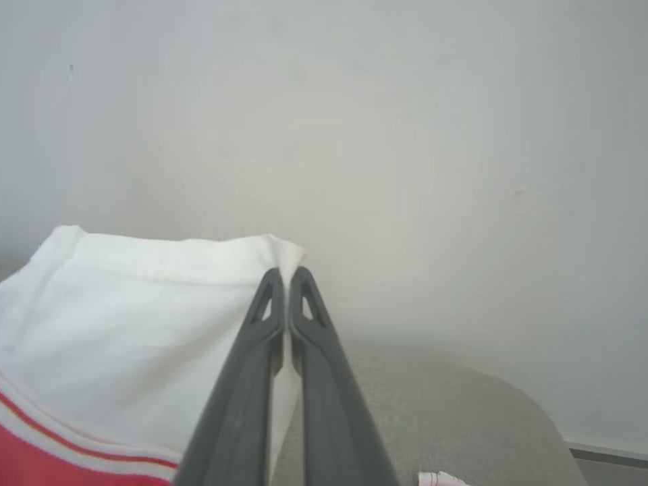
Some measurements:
The point at (x=416, y=260) vs the point at (x=592, y=106): is the first one nearer the camera? Reply YES or NO.
NO

between the point at (x=370, y=252) and the point at (x=403, y=446) which is further from camera
Reply in plain English.
Looks like the point at (x=370, y=252).

What's the as-the-crow-flies distance from the point at (x=592, y=106) to the point at (x=370, y=252)? Reply in plain English.
It's about 29.9 centimetres.

Determine whether the point at (x=381, y=158) is positioned at a distance of less than 20 centimetres from the camera. Reply YES or NO.
NO

Estimate the distance that separates the point at (x=416, y=260) and the point at (x=155, y=183). Reply in plain English.
39.0 centimetres or so.

Tell me: the point at (x=644, y=73) or the point at (x=155, y=183), which is nearer the camera? Reply in plain English.
Looks like the point at (x=644, y=73).

Kindly provide the distance between the point at (x=381, y=158) and the point at (x=644, y=73). Reply in plain English.
Looks like 27.8 centimetres.

